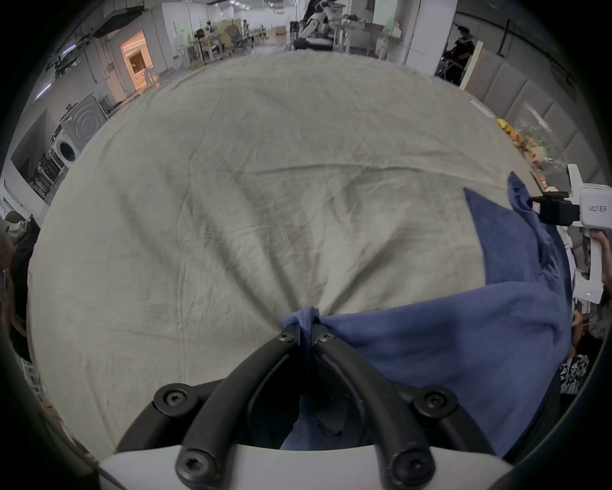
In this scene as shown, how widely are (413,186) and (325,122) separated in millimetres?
109

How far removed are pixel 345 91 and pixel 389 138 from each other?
0.137m

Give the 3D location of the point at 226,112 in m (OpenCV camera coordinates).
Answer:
(-0.099, -0.166, 0.173)

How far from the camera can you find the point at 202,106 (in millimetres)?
189

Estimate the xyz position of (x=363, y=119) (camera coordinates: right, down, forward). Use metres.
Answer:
(0.066, -0.147, 0.172)

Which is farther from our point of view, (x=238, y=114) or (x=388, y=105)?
(x=388, y=105)

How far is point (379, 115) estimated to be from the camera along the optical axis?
0.600 feet

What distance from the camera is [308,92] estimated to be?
0.200m

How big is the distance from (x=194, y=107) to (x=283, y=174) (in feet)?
0.736

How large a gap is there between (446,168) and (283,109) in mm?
198

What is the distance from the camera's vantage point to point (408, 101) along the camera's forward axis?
0.229 meters

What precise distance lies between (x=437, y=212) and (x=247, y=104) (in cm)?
25.2

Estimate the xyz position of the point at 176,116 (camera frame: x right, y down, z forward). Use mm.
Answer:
(-198, -197, 183)

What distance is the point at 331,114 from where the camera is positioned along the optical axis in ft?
0.563

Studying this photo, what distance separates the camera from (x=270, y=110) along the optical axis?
0.171m

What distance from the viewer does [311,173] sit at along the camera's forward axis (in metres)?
0.143

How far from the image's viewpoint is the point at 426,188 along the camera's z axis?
0.446 feet

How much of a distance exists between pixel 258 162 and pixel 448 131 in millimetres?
308

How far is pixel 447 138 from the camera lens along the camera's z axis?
18.7 cm
